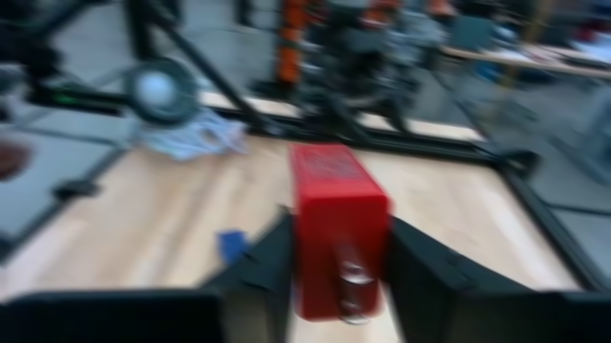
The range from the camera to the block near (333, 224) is 0.1 m.
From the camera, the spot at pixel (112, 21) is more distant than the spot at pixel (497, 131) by 1.0 m.
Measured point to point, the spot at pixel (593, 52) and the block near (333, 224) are 3.0 m apart.
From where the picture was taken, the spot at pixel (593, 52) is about 2.1 m away.
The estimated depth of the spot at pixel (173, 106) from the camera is 0.5 m.
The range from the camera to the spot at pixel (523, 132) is 2.8 m.
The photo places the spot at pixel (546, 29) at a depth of 2.5 m.
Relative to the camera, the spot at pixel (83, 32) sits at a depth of 3.4 m.
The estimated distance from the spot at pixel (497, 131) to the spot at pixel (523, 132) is 0.3 m.
